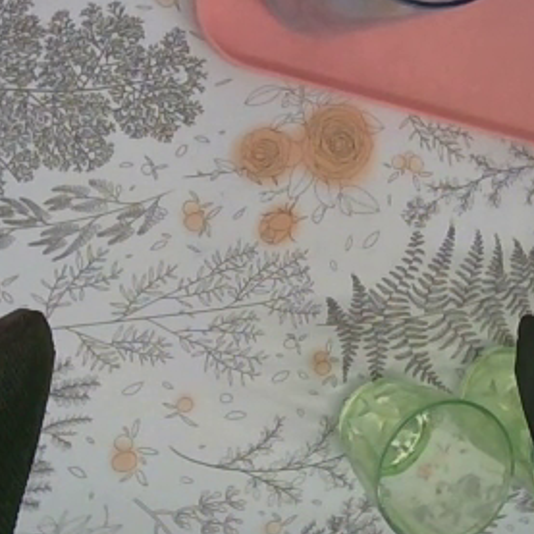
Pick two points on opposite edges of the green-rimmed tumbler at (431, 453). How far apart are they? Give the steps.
True size ≈ 8.8 cm
Opposite edges: (383, 379), (481, 529)
Size in the image = √((481 - 383)² + (529 - 379)²) = 179 px
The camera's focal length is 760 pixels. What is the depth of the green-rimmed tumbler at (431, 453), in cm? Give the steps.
Distance from the camera = focal length × true size / size in the image = 760 × 8.8 / 179 = 37.4 cm
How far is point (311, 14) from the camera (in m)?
0.351
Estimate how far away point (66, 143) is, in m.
0.378
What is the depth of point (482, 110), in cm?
43.6
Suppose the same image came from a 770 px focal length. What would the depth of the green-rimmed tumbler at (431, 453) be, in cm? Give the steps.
Distance from the camera = focal length × true size / size in the image = 770 × 8.8 / 179 = 37.9 cm
